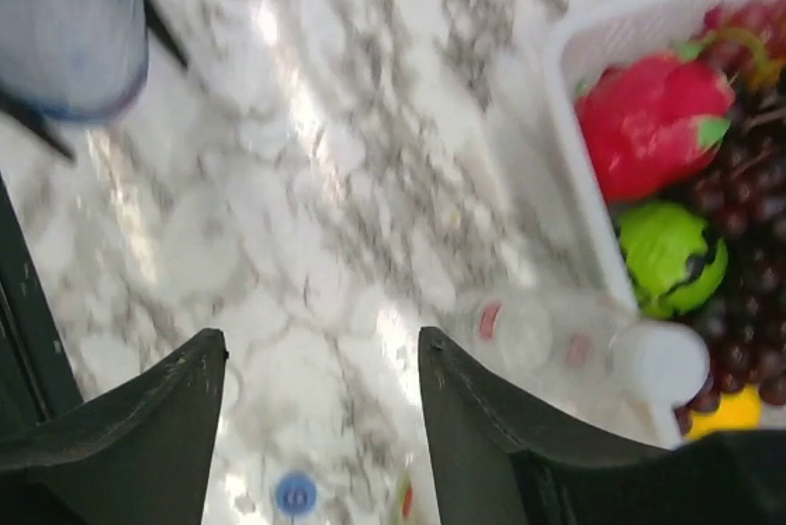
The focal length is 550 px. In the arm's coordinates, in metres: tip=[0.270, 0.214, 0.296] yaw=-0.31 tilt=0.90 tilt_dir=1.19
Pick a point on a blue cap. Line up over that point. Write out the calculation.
Blue cap: at (297, 490)
Spot straight below the gripper: (305, 303)
Error right in the image ≈ -0.008 m
Error up in the image ≈ -0.146 m
Image right, in the arm's axes = (cos(yaw), sin(yaw)) = (cos(-0.31), sin(-0.31)) = (0.952, -0.305)
Image up, in the arm's axes = (-sin(yaw), cos(yaw)) = (0.305, 0.952)
Move = error right × image right + error up × image up = -0.008 × (0.952, -0.305) + (-0.146) × (0.305, 0.952) = (-0.052, -0.137) m
New position = tip + move = (0.270, 0.214) + (-0.052, -0.137) = (0.218, 0.077) m
Distance to move = √((-0.052)² + (-0.137)²) = 0.147 m
Lined up before moving (within 0.02 m)? 0.147 ≥ 0.02, so no
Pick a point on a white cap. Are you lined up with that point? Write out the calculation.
White cap: at (658, 359)
Spot straight below the gripper: (305, 303)
Error right in the image ≈ 0.138 m
Error up in the image ≈ -0.018 m
Image right, in the arm's axes = (cos(yaw), sin(yaw)) = (cos(-0.31), sin(-0.31)) = (0.952, -0.305)
Image up, in the arm's axes = (-sin(yaw), cos(yaw)) = (0.305, 0.952)
Move = error right × image right + error up × image up = 0.138 × (0.952, -0.305) + (-0.018) × (0.305, 0.952) = (0.126, -0.059) m
New position = tip + move = (0.270, 0.214) + (0.126, -0.059) = (0.396, 0.155) m
Distance to move = √(0.126² + (-0.059)²) = 0.139 m
Lined up (within 0.02 m)? 0.139 ≥ 0.02, so no
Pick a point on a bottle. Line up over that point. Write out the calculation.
Bottle: at (561, 342)
Spot straight below the gripper: (305, 303)
Error right in the image ≈ 0.126 m
Error up in the image ≈ -0.016 m
Image right, in the arm's axes = (cos(yaw), sin(yaw)) = (cos(-0.31), sin(-0.31)) = (0.952, -0.305)
Image up, in the arm's axes = (-sin(yaw), cos(yaw)) = (0.305, 0.952)
Move = error right × image right + error up × image up = 0.126 × (0.952, -0.305) + (-0.016) × (0.305, 0.952) = (0.115, -0.054) m
New position = tip + move = (0.270, 0.214) + (0.115, -0.054) = (0.385, 0.160) m
Distance to move = √(0.115² + (-0.054)²) = 0.127 m
Lined up before moving (within 0.02 m)? 0.127 ≥ 0.02, so no
